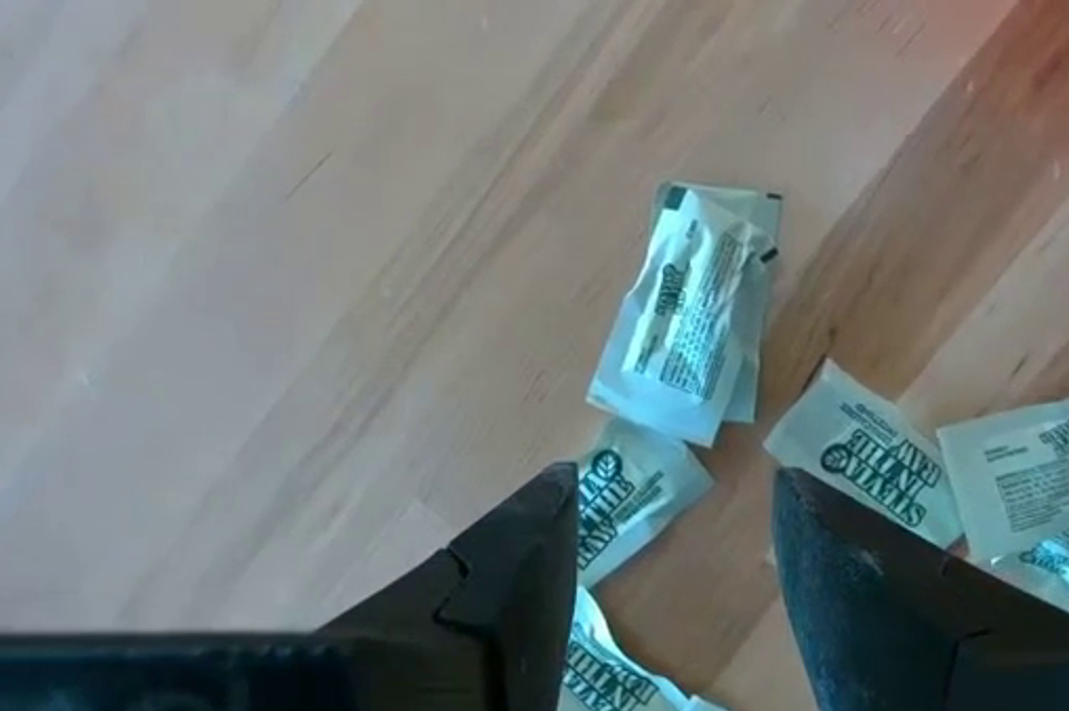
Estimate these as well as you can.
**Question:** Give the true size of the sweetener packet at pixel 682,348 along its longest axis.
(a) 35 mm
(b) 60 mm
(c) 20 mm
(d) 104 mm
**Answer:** (b) 60 mm

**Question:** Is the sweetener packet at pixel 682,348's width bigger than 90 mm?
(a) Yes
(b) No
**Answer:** (b) No

